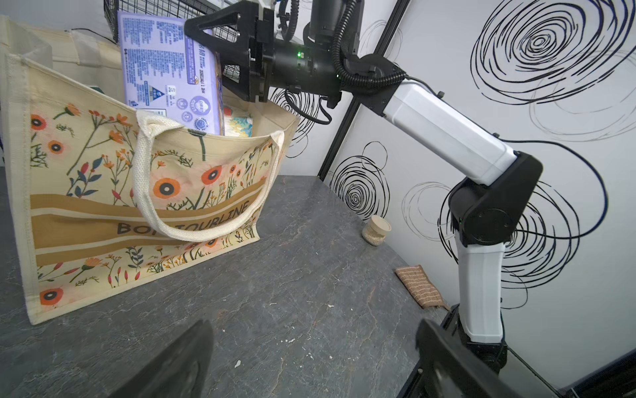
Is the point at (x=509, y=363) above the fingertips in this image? No.
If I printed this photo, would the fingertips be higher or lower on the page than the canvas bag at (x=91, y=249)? In the photo, the fingertips appear lower than the canvas bag at (x=91, y=249).
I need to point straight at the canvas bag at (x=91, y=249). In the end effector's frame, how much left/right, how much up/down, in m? To center the canvas bag at (x=91, y=249) on the tool axis, the gripper moves 0.300m to the left and 0.100m down.
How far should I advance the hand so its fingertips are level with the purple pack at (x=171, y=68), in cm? Approx. 24.0cm.
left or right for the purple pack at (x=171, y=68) The answer is left.
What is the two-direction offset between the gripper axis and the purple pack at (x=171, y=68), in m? Move the gripper 0.171m to the left and 0.101m up.
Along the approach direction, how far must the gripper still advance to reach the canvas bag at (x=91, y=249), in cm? Estimated 17.7cm.
